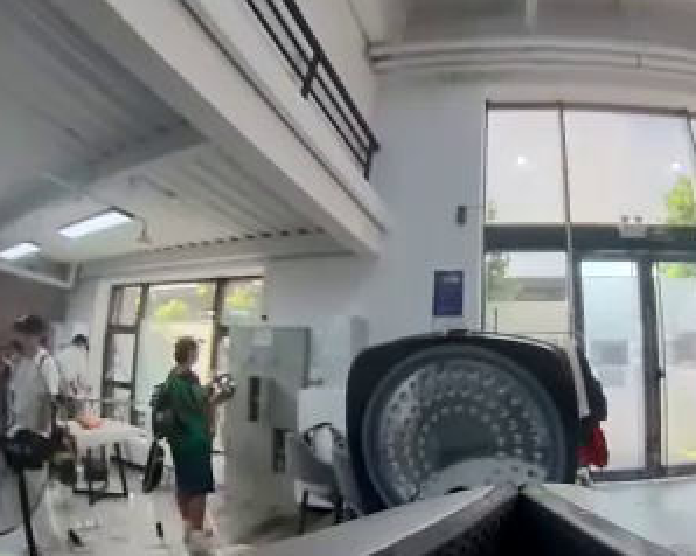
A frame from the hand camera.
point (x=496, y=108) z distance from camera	389.3 centimeters
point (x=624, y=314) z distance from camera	268.4 centimeters
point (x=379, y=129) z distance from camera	411.4 centimeters
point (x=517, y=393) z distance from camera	31.5 centimeters
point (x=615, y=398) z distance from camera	252.8 centimeters
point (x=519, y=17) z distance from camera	365.3 centimeters
